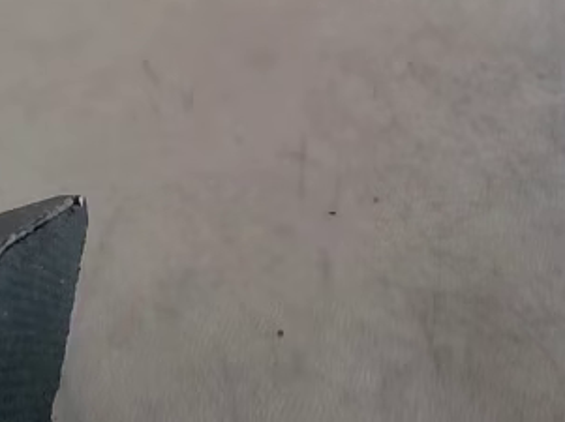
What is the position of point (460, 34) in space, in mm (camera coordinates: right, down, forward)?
(45, -45, 185)

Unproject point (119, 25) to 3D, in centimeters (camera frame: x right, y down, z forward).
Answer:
(-4.2, -4.7, 18.5)

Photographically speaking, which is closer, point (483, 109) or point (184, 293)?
point (184, 293)

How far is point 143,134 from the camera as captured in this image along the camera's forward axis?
0.528 ft

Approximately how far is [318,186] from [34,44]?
3.23 inches

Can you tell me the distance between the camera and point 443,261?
140 mm

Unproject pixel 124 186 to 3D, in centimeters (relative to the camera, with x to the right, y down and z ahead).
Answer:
(-3.2, -0.5, 15.1)

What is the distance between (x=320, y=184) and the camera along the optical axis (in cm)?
15.3

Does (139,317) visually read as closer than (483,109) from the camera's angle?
Yes

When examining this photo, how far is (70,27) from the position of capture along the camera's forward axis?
184mm

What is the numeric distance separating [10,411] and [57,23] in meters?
0.13

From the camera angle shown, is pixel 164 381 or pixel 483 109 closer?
pixel 164 381

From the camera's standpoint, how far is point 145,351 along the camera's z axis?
0.13 m

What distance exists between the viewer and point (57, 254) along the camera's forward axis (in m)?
0.09

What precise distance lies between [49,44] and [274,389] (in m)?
0.11

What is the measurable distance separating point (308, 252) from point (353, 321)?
0.055ft

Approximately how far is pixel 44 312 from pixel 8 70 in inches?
4.11

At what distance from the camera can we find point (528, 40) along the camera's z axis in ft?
0.60

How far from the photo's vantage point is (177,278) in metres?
0.14

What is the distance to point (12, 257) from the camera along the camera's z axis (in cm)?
7.7
